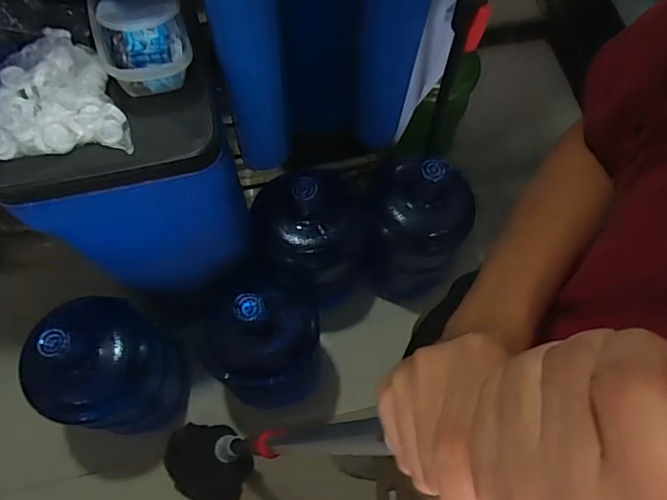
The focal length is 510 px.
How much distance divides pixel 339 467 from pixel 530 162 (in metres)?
1.047

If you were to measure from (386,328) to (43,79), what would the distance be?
1043 millimetres

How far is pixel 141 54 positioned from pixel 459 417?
0.664m

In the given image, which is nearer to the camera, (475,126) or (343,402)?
(343,402)

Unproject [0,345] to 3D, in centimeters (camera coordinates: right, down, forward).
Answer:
(-102.0, 29.4, 157.6)

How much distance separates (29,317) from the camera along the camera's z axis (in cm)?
163.6

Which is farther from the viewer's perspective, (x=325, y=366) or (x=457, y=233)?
(x=325, y=366)

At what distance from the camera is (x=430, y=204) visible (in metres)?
1.147

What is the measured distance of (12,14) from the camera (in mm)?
782

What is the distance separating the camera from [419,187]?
3.818 ft

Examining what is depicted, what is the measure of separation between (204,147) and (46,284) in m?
1.188

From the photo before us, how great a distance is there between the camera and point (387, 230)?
1.159m

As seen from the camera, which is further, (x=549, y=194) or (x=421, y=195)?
(x=421, y=195)

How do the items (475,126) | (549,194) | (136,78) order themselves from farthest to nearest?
(475,126) → (136,78) → (549,194)

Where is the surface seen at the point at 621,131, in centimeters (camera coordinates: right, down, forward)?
(18.9, -7.8, 33.8)

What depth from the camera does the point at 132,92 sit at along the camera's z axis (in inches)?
28.96

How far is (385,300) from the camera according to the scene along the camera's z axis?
151.2cm

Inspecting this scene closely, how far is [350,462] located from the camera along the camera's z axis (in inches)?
51.04

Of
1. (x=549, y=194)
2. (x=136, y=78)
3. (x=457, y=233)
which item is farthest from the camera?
(x=457, y=233)

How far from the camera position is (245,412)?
133.1cm

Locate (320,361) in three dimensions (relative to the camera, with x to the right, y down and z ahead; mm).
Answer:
(-33, 297, 1373)

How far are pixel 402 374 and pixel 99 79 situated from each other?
2.182 feet

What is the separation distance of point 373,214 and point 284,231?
8.18 inches
